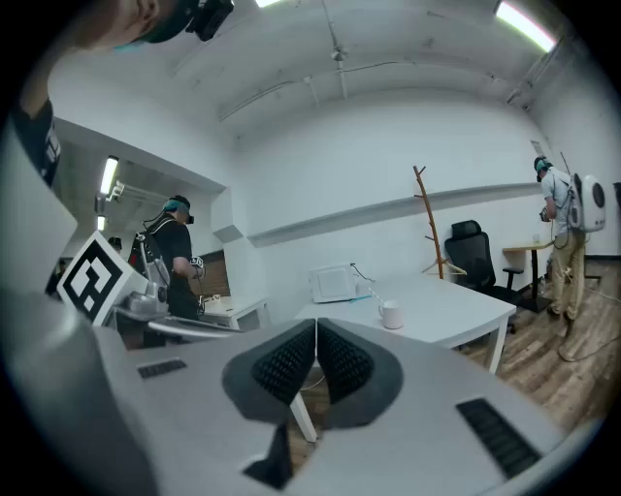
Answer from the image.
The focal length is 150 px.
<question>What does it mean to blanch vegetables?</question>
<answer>Boil them briefly, then cool them in ice water.</answer>
<question>Is the cup located at (392, 315) more than 0.76 feet from where the picture was taken? Yes or no?</question>
<answer>yes</answer>
<question>Is pixel (388, 149) less than 10 feet away from where the picture was taken? Yes or no?</question>
<answer>yes</answer>
<question>Any idea how far the cup located at (392, 315) is from pixel (348, 234)?</question>
<answer>~3.7 feet</answer>
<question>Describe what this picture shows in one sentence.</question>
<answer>A fisheye view over a gripper's dark textured fingers shows a white-walled room with white tables, a mug, a wooden coat stand, an office chair and people wearing headgear and backpack-like equipment.</answer>
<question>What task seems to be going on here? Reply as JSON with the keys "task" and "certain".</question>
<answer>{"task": "people wearing headgear and backpack-like equipment seem to be working with hand-held grippers, perhaps to record demonstrations", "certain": false}</answer>
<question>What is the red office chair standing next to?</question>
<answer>The chair is black; it's by the wooden coat stand.</answer>
